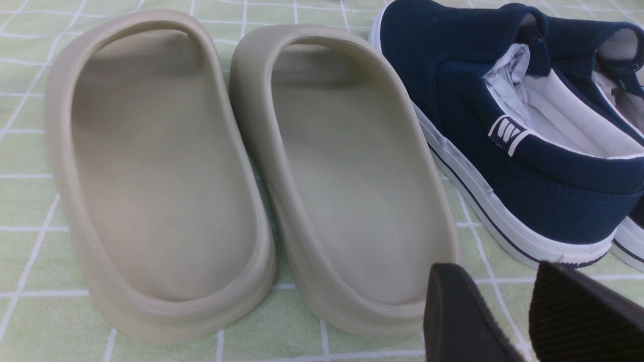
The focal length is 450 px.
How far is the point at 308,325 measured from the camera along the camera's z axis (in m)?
0.252

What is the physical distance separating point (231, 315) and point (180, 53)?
0.610 feet

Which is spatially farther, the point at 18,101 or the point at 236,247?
the point at 18,101

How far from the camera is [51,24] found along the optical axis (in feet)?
1.394

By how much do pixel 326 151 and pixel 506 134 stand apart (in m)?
0.114

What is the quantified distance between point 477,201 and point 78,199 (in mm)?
243

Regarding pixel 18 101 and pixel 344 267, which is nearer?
pixel 344 267

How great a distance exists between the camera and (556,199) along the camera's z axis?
26.3 centimetres

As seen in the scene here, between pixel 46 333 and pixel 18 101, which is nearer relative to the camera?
pixel 46 333

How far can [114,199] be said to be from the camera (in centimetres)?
26.3

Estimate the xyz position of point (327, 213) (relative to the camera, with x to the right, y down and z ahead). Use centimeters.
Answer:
(0.2, 1.7, 28.0)

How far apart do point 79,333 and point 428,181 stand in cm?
21.2

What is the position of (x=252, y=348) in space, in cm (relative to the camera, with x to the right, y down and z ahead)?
(-3.8, 8.5, 24.0)

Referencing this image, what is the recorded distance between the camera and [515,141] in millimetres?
266

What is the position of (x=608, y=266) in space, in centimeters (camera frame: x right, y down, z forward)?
(18.7, 5.3, 30.0)

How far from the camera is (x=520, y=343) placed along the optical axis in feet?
0.848

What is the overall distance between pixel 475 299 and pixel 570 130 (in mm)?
266

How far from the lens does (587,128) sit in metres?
0.300

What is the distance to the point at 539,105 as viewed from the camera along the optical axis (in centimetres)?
33.4

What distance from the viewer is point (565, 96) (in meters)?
0.316

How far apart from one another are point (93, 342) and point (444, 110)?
0.849 ft
